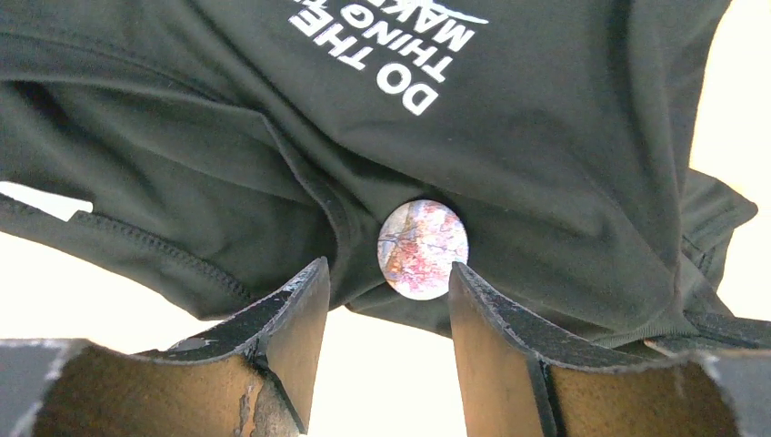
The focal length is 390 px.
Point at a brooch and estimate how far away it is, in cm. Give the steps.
Location: (422, 248)
Opposite edges: (394, 289), (447, 208)
Apparent size = √((447 − 394)² + (289 − 208)²) = 97 px
Physical size ≈ 4.2 cm
Depth = focal length × physical size / apparent size = 390 × 4.2 / 97 = 16.9 cm
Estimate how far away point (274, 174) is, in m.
0.171
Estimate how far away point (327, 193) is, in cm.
16.4
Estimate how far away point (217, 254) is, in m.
0.180
